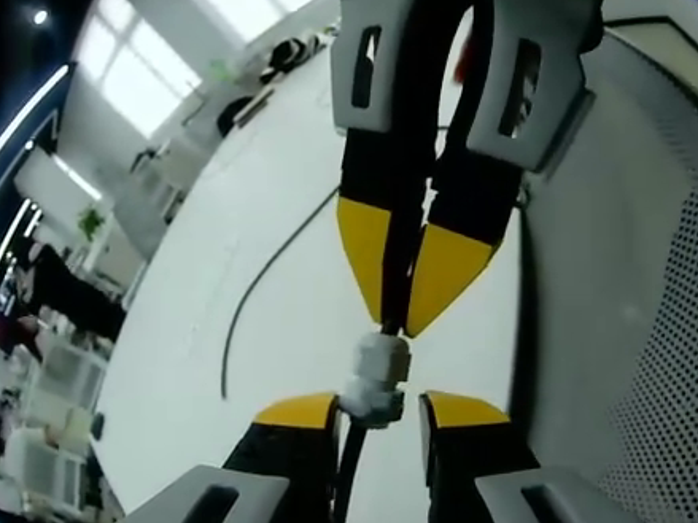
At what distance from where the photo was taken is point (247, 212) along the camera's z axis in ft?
2.528

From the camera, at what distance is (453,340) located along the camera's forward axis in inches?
12.80

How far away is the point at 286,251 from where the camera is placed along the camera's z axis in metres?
0.581

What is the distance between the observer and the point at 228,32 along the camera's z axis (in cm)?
214.4

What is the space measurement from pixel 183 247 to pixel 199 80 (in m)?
2.487

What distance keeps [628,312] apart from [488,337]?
14.0 cm

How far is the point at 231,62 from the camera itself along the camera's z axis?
7.833ft

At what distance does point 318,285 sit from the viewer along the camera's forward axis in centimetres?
48.9

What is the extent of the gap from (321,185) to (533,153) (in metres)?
0.583

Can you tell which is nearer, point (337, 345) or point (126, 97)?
point (337, 345)

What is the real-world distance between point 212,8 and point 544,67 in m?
2.952

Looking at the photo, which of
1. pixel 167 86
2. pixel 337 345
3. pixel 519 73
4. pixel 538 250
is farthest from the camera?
pixel 167 86

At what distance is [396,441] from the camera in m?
0.303

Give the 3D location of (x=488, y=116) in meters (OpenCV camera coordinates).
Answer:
(0.034, -0.035, 0.072)

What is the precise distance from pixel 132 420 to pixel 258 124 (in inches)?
41.22

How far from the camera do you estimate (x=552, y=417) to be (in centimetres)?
22.5

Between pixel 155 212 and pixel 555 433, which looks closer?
pixel 555 433

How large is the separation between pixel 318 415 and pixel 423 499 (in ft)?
0.835

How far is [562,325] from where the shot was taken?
25.9 centimetres

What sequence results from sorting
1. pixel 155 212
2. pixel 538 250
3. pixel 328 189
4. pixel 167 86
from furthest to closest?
pixel 167 86 → pixel 155 212 → pixel 328 189 → pixel 538 250

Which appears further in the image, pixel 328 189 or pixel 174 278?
pixel 174 278

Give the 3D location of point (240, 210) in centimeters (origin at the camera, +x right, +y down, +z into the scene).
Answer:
(-26.9, -12.3, 79.6)

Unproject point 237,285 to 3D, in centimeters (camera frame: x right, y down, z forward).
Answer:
(-21.4, 4.7, 62.2)
